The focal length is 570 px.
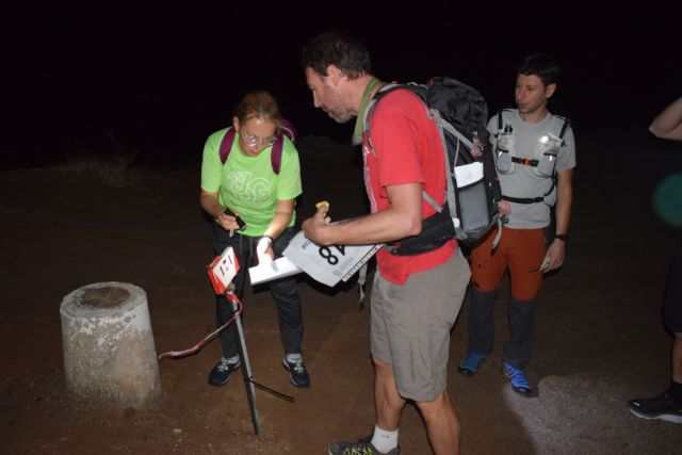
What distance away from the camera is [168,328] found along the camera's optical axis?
4.75 metres

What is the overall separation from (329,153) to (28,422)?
324 inches

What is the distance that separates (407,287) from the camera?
107 inches

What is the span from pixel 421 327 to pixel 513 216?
5.14ft

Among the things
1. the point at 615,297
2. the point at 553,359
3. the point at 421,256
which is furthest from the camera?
the point at 615,297

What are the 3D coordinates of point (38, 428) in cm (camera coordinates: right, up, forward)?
(-184, -122, 346)

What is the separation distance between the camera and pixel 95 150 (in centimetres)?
1155

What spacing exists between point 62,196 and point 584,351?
6507 millimetres

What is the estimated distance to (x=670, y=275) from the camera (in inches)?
146

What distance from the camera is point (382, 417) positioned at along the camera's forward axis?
10.9 ft

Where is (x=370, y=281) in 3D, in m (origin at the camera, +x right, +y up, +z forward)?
(0.31, -0.58, 6.03)

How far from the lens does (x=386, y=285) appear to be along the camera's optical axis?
2.82m

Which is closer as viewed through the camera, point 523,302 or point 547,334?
point 523,302

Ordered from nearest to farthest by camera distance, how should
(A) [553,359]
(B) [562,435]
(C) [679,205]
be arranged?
(B) [562,435], (A) [553,359], (C) [679,205]

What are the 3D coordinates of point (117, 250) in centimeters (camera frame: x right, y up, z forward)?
(-242, -25, 616)

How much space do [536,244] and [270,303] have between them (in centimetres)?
254

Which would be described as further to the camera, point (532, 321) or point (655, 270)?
point (655, 270)

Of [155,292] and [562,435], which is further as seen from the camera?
[155,292]

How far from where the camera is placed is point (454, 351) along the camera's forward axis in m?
4.79

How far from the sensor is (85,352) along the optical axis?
11.3ft

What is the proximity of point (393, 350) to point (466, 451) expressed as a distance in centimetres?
127

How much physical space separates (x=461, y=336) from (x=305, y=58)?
3.24m

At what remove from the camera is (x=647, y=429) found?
12.7 ft
